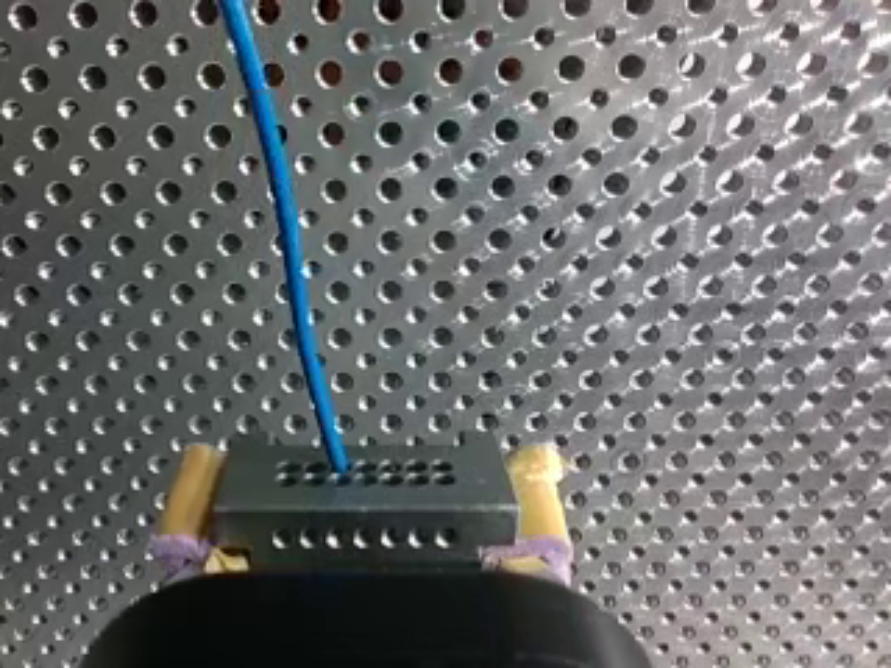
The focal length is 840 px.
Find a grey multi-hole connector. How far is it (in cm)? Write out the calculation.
Position in the image: (421, 505)
Edge pixels: (215, 504), (513, 500)
Apparent size = √((513 - 215)² + (504 - 500)²) = 298 px
Actual size ≈ 4.1 cm
Depth = focal length × actual size / apparent size = 840 × 4.1 / 298 = 11.6 cm
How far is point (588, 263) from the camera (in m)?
0.314
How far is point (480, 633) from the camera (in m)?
0.075
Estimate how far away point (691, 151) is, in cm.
29.3
